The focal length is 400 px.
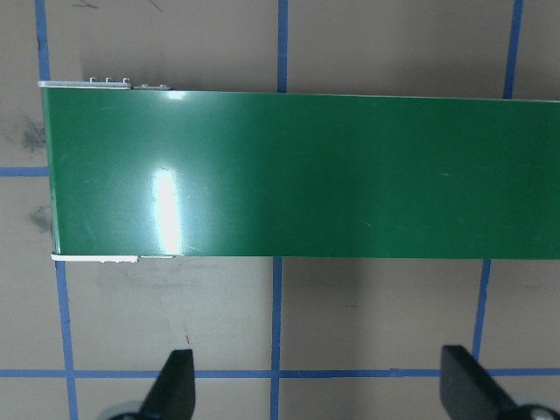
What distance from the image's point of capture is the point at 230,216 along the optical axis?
379mm

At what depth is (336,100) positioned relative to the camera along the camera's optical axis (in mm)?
364

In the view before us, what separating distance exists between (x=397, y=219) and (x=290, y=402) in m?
0.267

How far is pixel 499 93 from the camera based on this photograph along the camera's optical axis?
0.432 metres

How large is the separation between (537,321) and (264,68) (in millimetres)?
432

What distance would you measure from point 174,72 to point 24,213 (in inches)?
8.84

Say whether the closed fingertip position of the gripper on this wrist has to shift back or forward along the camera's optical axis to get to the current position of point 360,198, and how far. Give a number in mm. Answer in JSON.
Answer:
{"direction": "forward", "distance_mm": 221}

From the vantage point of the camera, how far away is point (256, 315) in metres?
0.469

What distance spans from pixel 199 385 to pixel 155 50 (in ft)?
1.248

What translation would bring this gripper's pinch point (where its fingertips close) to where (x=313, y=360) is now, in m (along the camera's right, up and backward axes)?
(0.024, -0.122, -0.321)

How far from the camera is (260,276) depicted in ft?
1.510

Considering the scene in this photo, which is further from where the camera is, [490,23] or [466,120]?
[490,23]

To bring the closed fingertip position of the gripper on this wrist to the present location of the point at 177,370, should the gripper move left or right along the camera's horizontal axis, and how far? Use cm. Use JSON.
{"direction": "left", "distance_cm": 4.6}

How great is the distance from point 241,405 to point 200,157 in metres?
0.309

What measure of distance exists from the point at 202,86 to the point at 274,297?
0.246m

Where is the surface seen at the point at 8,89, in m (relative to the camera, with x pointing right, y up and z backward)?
(-0.284, 0.124, -0.415)

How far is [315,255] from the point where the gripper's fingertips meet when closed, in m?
0.228

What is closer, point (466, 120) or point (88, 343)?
point (466, 120)

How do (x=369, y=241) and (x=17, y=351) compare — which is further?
(x=17, y=351)

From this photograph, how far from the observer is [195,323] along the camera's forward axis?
46.8cm

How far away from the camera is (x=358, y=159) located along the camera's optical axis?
37.5cm

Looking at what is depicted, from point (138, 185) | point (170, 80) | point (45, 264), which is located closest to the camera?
point (138, 185)

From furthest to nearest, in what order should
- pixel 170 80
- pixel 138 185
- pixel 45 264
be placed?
pixel 45 264 > pixel 170 80 > pixel 138 185

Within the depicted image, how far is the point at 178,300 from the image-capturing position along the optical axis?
1.516ft

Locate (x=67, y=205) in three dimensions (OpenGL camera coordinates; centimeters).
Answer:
(-19.8, 0.4, -37.1)

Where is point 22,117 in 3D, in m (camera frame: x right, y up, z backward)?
(-0.273, 0.096, -0.421)

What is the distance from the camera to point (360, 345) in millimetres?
479
